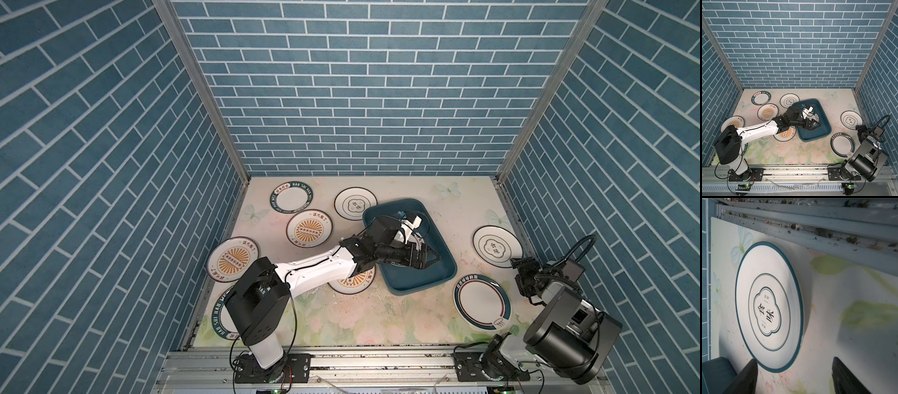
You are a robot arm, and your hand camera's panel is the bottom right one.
(1) How far does the arm still need to advance before the fingertips are even with the cloud plate at (769, 306)? Measure in inches. Tell me briefly.
Solution: Approx. 3.8 inches.
(2) For the next grasp on the cloud plate at (769, 306), shift left or shift right? Tell me briefly.
Solution: Left.
